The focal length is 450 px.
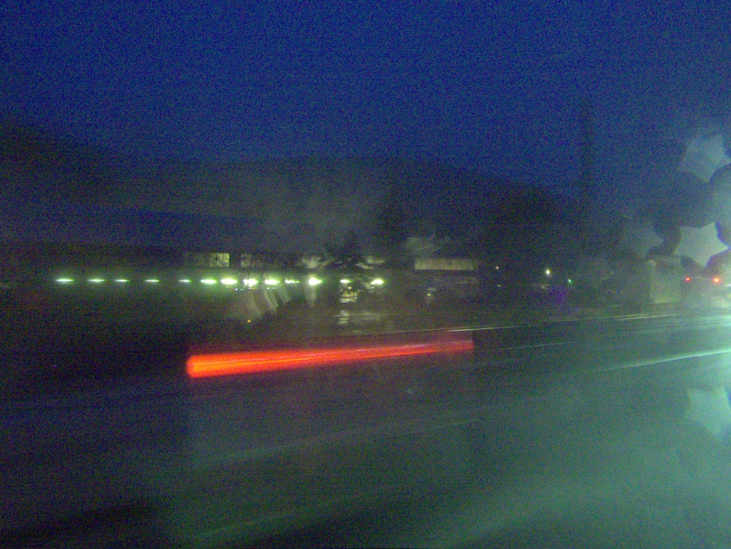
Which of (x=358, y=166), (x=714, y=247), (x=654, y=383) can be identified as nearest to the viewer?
(x=358, y=166)

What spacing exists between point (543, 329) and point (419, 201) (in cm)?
602

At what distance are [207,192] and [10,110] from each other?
695 millimetres

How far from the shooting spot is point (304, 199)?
222 cm

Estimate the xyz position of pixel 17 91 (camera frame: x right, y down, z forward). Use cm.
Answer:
(-123, -62, 166)

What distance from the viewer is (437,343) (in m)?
2.45

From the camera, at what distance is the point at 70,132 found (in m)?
1.79

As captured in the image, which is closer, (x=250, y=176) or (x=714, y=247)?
(x=250, y=176)

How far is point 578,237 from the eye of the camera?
20245 millimetres

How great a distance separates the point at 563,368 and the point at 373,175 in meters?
6.91

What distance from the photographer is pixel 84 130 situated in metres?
1.77

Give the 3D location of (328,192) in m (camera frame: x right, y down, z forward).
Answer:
(-0.19, -0.39, 2.26)

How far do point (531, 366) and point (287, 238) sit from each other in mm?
6751

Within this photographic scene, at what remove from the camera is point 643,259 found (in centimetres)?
7239

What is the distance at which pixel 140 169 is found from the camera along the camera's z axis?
195cm

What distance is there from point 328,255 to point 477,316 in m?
0.91

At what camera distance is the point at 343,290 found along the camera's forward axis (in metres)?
2.25

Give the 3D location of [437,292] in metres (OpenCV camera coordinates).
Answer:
(0.42, 0.10, 2.55)

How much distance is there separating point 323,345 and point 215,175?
0.92 m

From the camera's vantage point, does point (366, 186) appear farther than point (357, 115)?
Yes

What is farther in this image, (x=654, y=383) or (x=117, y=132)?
(x=654, y=383)

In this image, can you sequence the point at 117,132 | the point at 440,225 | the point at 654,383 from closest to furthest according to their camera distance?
the point at 117,132, the point at 440,225, the point at 654,383

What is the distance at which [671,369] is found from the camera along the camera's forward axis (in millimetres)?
7825
